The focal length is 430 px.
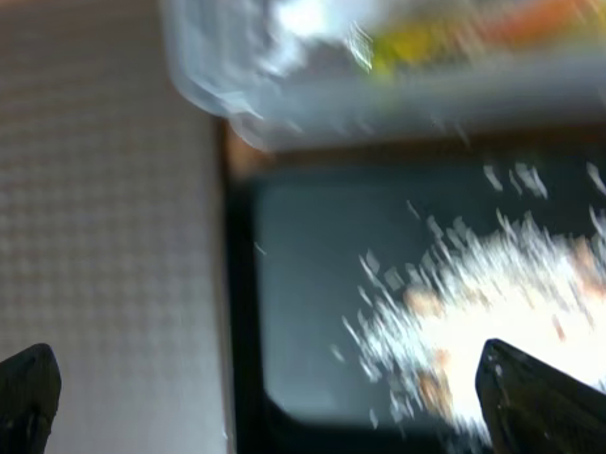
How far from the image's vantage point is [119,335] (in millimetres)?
296

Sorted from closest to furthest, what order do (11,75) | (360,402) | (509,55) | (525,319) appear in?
(509,55), (525,319), (360,402), (11,75)

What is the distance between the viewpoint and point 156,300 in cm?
28.9

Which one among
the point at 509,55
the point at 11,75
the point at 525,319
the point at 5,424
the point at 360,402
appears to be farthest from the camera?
the point at 11,75

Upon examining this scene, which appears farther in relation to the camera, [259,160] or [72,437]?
[72,437]

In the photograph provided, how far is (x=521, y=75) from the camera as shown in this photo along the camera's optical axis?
0.762ft

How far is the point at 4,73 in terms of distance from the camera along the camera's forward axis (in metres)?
0.30

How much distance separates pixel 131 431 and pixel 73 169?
197 millimetres

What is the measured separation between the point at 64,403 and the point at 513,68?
0.37m

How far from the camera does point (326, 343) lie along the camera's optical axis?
0.27 m

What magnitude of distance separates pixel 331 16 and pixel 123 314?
237 millimetres

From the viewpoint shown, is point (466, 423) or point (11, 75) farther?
point (11, 75)

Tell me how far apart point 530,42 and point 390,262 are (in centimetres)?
13.7

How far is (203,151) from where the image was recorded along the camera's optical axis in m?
0.28

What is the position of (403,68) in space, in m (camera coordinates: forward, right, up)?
(0.239, 0.055, 0.087)

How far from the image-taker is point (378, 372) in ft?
0.89

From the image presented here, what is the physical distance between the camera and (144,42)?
10.95 inches

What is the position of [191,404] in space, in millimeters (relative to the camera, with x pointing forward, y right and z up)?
(291, -78, -125)

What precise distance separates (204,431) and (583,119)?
11.84 inches

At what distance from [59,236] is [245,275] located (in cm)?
14.7

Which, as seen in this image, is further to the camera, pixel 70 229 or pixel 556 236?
pixel 70 229

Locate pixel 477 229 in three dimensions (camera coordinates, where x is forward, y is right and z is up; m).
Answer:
(0.255, 0.099, -0.001)

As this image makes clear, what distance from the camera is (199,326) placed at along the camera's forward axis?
0.29 m
